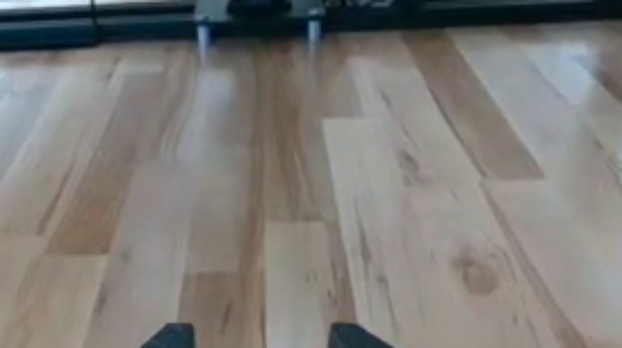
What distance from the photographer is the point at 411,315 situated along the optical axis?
367mm

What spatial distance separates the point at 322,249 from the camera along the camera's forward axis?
41.6cm

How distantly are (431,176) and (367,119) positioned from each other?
0.10 meters

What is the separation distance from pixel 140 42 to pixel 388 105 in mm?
290

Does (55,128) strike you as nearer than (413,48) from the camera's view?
Yes

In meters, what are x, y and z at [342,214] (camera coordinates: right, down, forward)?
(0.018, 0.025, 0.449)

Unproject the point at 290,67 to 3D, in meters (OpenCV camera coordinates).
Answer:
(-0.020, -0.095, 0.672)

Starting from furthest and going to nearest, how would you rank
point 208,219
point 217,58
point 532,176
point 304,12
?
1. point 304,12
2. point 217,58
3. point 532,176
4. point 208,219

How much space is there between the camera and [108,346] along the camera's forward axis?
13.36 inches

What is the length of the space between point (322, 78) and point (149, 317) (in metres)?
0.34

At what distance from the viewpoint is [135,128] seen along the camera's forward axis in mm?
561

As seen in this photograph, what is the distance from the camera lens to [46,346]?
1.110 ft

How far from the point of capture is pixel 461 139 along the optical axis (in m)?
0.54

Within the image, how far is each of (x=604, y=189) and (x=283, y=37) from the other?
0.36 meters

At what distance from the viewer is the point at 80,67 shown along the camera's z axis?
68.2 centimetres

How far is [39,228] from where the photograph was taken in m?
0.43

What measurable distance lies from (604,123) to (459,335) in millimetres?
272

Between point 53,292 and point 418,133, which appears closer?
point 53,292

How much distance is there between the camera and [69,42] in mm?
739

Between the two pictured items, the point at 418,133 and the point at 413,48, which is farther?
the point at 413,48

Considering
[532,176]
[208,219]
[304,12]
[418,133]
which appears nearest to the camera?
[208,219]

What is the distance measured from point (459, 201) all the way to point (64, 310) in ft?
0.80

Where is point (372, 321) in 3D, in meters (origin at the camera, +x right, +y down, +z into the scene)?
(0.029, 0.072, 0.362)
